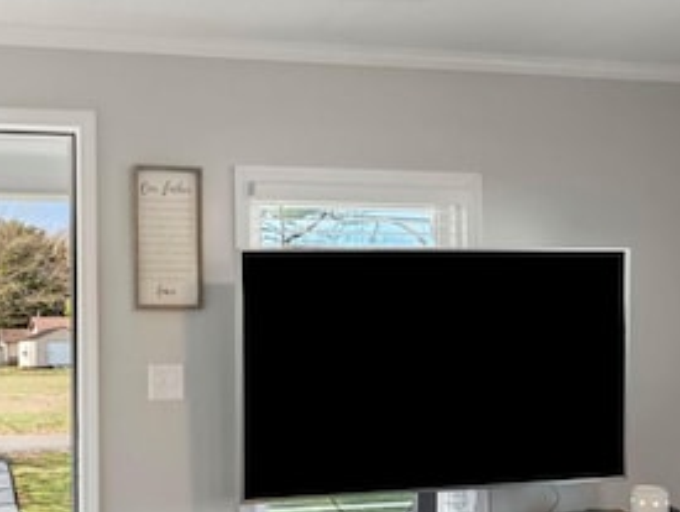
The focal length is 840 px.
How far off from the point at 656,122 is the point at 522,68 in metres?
0.68

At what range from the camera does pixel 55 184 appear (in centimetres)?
456

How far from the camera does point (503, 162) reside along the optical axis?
3.76m

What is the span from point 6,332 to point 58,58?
2235 millimetres

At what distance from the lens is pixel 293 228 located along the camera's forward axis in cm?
339

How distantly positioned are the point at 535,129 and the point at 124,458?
2174 millimetres

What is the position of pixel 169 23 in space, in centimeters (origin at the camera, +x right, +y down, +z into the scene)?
(-62, -82, 309)

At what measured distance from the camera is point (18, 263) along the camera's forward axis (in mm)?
4730

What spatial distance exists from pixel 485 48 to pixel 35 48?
5.78ft

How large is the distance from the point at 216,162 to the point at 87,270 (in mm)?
655

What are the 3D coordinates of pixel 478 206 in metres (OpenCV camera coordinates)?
(0.53, -0.18, 3.69)

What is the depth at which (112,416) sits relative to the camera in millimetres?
2946

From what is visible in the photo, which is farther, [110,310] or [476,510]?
[476,510]

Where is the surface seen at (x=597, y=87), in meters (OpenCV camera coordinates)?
(1.03, -0.68, 3.97)

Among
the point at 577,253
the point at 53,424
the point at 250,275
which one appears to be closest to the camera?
the point at 250,275

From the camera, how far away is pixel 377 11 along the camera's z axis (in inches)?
125

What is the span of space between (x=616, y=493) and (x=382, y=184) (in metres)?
1.64

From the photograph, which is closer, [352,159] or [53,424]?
[352,159]

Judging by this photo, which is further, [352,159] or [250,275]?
[352,159]

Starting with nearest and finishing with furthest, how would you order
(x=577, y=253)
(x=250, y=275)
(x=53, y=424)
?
(x=250, y=275) → (x=577, y=253) → (x=53, y=424)

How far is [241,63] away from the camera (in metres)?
3.34

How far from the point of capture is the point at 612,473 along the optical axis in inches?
134

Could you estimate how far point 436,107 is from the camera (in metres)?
3.66
